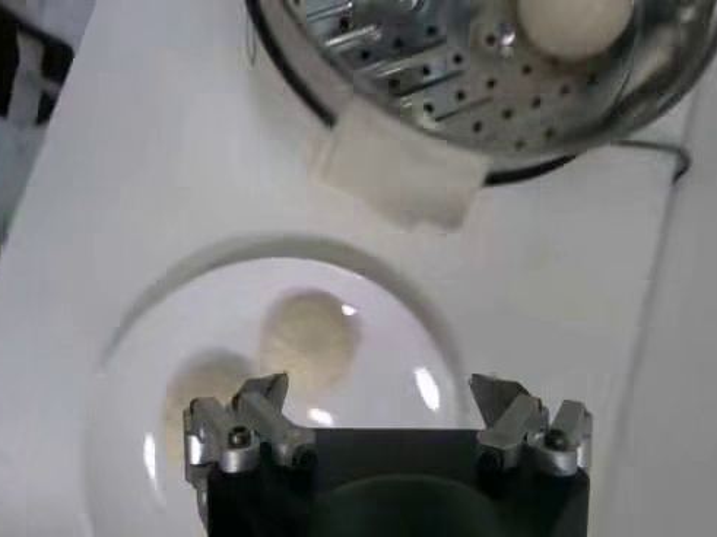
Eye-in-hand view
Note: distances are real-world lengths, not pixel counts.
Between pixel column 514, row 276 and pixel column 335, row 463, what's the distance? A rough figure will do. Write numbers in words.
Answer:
thirty-seven centimetres
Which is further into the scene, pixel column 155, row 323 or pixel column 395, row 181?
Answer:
pixel column 155, row 323
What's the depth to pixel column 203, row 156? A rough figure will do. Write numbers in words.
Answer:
forty-two centimetres
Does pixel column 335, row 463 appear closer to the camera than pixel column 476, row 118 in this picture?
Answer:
yes
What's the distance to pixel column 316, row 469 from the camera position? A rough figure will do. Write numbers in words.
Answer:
fourteen centimetres
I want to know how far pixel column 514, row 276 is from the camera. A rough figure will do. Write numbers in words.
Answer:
forty-eight centimetres
